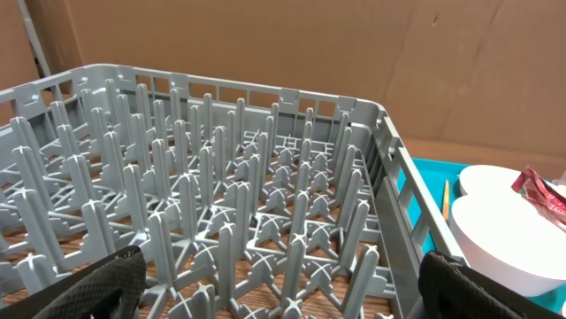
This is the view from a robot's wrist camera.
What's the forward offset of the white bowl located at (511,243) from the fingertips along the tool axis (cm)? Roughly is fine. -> about 15 cm
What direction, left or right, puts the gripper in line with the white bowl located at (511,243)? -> right
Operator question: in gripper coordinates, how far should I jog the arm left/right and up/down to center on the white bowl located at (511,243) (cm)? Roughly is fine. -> 23 cm right, 13 cm down
